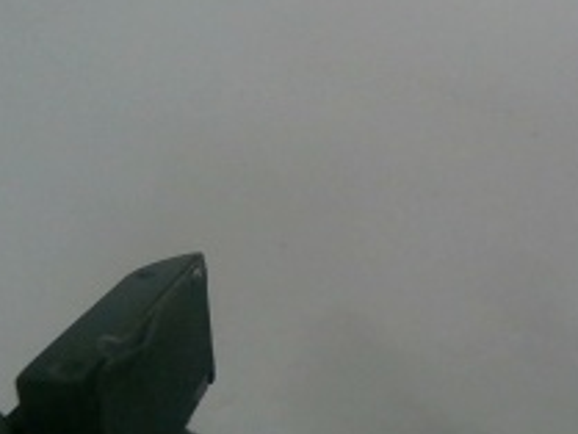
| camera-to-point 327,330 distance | 14.4 centimeters. |
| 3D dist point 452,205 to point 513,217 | 1.8 centimeters. |
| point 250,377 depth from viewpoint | 13.7 centimeters. |
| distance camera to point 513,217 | 16.6 centimeters. |
